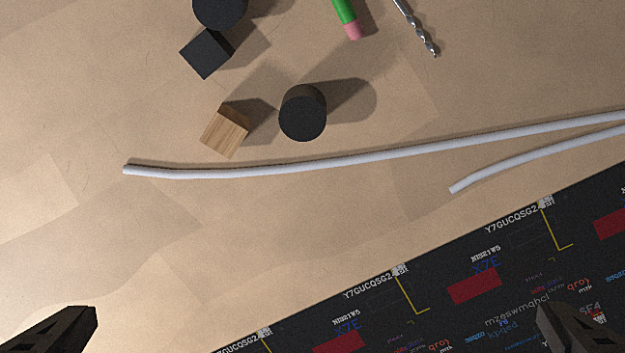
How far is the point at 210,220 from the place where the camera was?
0.47 m

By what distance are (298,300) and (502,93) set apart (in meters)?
0.22

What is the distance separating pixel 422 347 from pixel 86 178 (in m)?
1.01

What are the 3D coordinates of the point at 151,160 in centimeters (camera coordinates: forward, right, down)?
(44.7, -11.4, -1.1)

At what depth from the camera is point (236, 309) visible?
49.4cm

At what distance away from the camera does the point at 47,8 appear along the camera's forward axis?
1.341ft

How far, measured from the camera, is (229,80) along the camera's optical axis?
423mm

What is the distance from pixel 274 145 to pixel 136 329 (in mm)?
195

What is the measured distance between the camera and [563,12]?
39.9cm

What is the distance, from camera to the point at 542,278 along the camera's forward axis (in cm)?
124.0

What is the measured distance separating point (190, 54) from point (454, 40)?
0.17 meters

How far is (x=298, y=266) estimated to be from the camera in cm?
47.8

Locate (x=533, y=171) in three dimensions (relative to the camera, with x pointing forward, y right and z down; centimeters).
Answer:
(44.3, 16.1, -0.4)

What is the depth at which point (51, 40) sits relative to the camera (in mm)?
417
